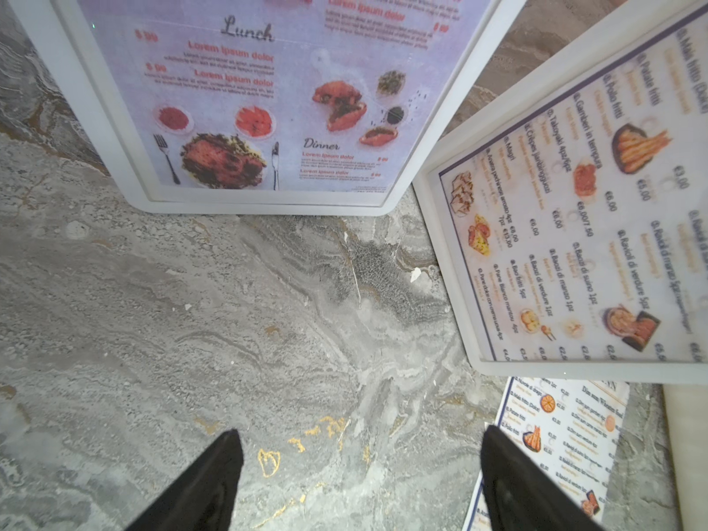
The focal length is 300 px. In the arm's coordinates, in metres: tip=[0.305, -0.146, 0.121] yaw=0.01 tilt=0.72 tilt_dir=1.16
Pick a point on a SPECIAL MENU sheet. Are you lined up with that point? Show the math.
SPECIAL MENU sheet: at (275, 94)
Going straight down, the gripper lands at: (305, 383)
Gap right in the image ≈ -0.031 m
Gap up in the image ≈ 0.125 m
Image right, in the arm's axes = (cos(yaw), sin(yaw)) = (cos(0.01), sin(0.01)) = (1.000, 0.010)
Image up, in the arm's axes = (-sin(yaw), cos(yaw)) = (-0.010, 1.000)
Move = gap right * image right + gap up * image up = -0.031 * (1.000, 0.010) + 0.125 * (-0.010, 1.000) = (-0.032, 0.125) m
New position = tip + move = (0.305, -0.146) + (-0.032, 0.125) = (0.273, -0.021) m
Length of the move = sqrt((-0.032)^2 + 0.125^2) = 0.129 m
Lined up (within 0.02 m)? 0.129 >= 0.02, so no
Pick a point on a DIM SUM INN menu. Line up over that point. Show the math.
DIM SUM INN menu: at (620, 211)
Going straight down, the gripper lands at: (305, 383)
Gap right in the image ≈ 0.135 m
Gap up in the image ≈ 0.087 m
Image right, in the arm's axes = (cos(yaw), sin(yaw)) = (cos(0.01), sin(0.01)) = (1.000, 0.010)
Image up, in the arm's axes = (-sin(yaw), cos(yaw)) = (-0.010, 1.000)
Move = gap right * image right + gap up * image up = 0.135 * (1.000, 0.010) + 0.087 * (-0.010, 1.000) = (0.134, 0.088) m
New position = tip + move = (0.305, -0.146) + (0.134, 0.088) = (0.439, -0.058) m
Length of the move = sqrt(0.134^2 + 0.088^2) = 0.160 m
Lined up to begin with (within 0.02 m)? 0.160 >= 0.02, so no
